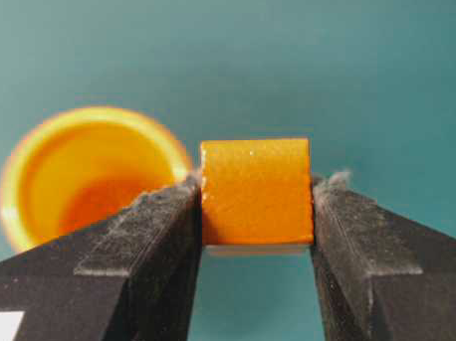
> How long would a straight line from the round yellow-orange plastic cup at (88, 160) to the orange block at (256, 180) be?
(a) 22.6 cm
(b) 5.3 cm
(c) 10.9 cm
c
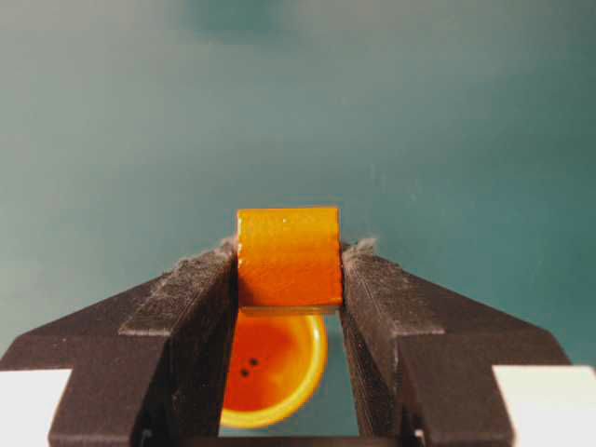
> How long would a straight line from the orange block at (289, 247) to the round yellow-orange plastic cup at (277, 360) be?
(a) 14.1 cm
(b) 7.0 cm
a
